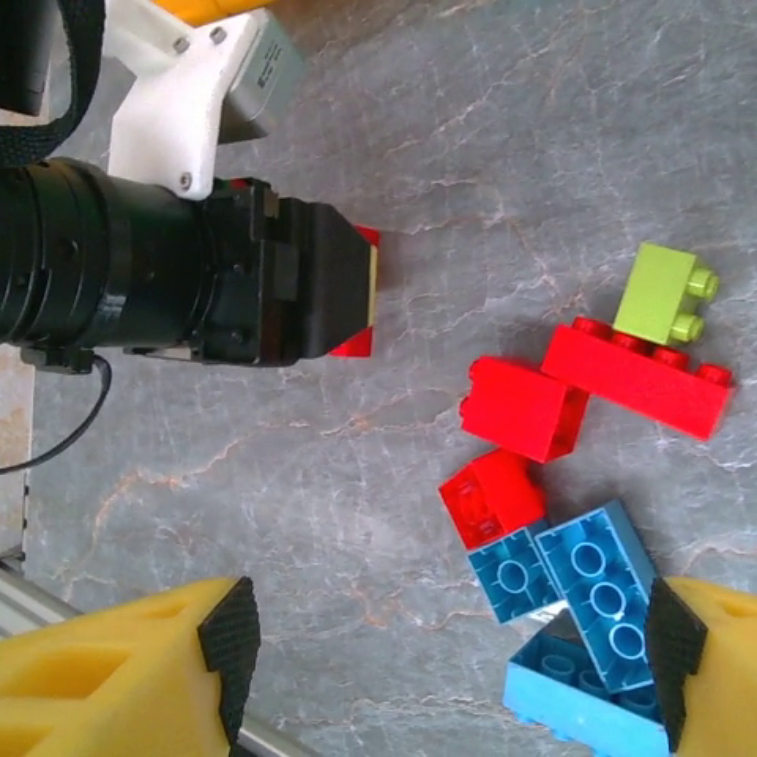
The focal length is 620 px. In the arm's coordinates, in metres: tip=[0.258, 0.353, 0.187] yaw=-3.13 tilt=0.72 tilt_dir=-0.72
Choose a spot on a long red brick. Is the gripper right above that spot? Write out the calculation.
Long red brick: pixel (639, 377)
Going straight down, the gripper lands at: (690, 466)
Error right in the image: about -0.011 m
Error up in the image: about 0.034 m
Image right, in the arm's axes = (cos(yaw), sin(yaw)) = (cos(-3.13), sin(-3.13)) = (-1.000, -0.012)
Image up, in the arm's axes = (-sin(yaw), cos(yaw)) = (0.012, -1.000)
Move = error right * image right + error up * image up = -0.011 * (-1.000, -0.012) + 0.034 * (0.012, -1.000) = (0.011, -0.034) m
Goal = tip + move = (0.258, 0.353) + (0.011, -0.034) = (0.269, 0.319) m
Length of the move = sqrt(0.011^2 + (-0.034)^2) = 0.036 m
Lined up (within 0.02 m)? 0.036 >= 0.02, so no
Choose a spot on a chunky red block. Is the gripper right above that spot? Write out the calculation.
Chunky red block: pixel (524, 407)
Going straight down, the gripper lands at: (690, 466)
Error right in the image: about -0.054 m
Error up in the image: about 0.023 m
Image right, in the arm's axes = (cos(yaw), sin(yaw)) = (cos(-3.13), sin(-3.13)) = (-1.000, -0.012)
Image up, in the arm's axes = (-sin(yaw), cos(yaw)) = (0.012, -1.000)
Move = error right * image right + error up * image up = -0.054 * (-1.000, -0.012) + 0.023 * (0.012, -1.000) = (0.054, -0.022) m
Goal = tip + move = (0.258, 0.353) + (0.054, -0.022) = (0.312, 0.331) m
Length of the move = sqrt(0.054^2 + (-0.022)^2) = 0.058 m
Lined up (within 0.02 m)? 0.058 >= 0.02, so no
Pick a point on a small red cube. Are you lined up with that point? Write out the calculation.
Small red cube: pixel (492, 494)
Going straight down, the gripper lands at: (690, 466)
Error right in the image: about -0.067 m
Error up in the image: about -0.011 m
Image right, in the arm's axes = (cos(yaw), sin(yaw)) = (cos(-3.13), sin(-3.13)) = (-1.000, -0.012)
Image up, in the arm's axes = (-sin(yaw), cos(yaw)) = (0.012, -1.000)
Move = error right * image right + error up * image up = -0.067 * (-1.000, -0.012) + (-0.011) * (0.012, -1.000) = (0.067, 0.012) m
Goal = tip + move = (0.258, 0.353) + (0.067, 0.012) = (0.325, 0.365) m
Length of the move = sqrt(0.067^2 + 0.012^2) = 0.068 m
Lined up (within 0.02 m)? 0.068 >= 0.02, so no
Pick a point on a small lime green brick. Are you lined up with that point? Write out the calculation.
Small lime green brick: pixel (666, 294)
Going straight down, the gripper lands at: (690, 466)
Error right in the image: about -0.001 m
Error up in the image: about 0.063 m
Image right, in the arm's axes = (cos(yaw), sin(yaw)) = (cos(-3.13), sin(-3.13)) = (-1.000, -0.012)
Image up, in the arm's axes = (-sin(yaw), cos(yaw)) = (0.012, -1.000)
Move = error right * image right + error up * image up = -0.001 * (-1.000, -0.012) + 0.063 * (0.012, -1.000) = (0.002, -0.063) m
Goal = tip + move = (0.258, 0.353) + (0.002, -0.063) = (0.260, 0.290) m
Length of the move = sqrt(0.002^2 + (-0.063)^2) = 0.063 m
Lined up (within 0.02 m)? 0.063 >= 0.02, so no
